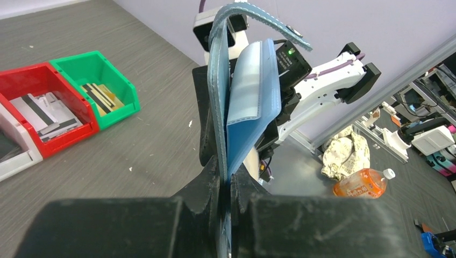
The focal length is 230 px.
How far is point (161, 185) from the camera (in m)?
0.555
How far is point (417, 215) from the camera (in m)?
2.925
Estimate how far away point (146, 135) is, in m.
0.613
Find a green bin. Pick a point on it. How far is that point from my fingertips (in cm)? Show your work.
Where the fingertips would meet: pixel (224, 158), depth ≈ 14.9 cm
Green bin: pixel (84, 68), depth ≈ 58.1 cm
Forward = object depth - fingertip depth = 58.1 - 14.9 = 43.2 cm
Right of the fingertips ≈ -35.8 cm
Down from the fingertips ≈ -17.4 cm
Distance = sqrt(forward^2 + right^2 + down^2) = sqrt(43.2^2 + (-35.8)^2 + (-17.4)^2) = 58.7 cm
